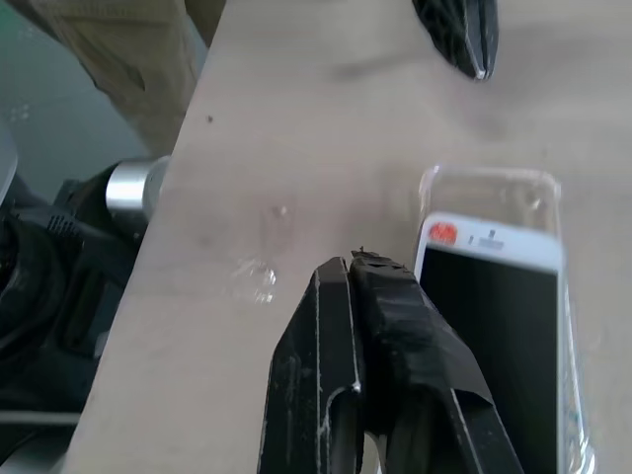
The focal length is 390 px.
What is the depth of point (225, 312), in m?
0.169
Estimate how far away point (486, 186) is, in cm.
18.4
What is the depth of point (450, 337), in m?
0.062
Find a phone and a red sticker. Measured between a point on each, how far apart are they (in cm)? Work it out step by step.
Phone: at (492, 276), depth ~ 15.1 cm
Red sticker: at (441, 232), depth ~ 16.1 cm
Difference across the image ~ 2.4 cm
Depth difference = 16.1 - 15.1 = 1.0 cm
Total distance = sqrt(difference across the image**2 + depth difference**2) = sqrt(2.4**2 + 1.0**2) = 2.6 cm
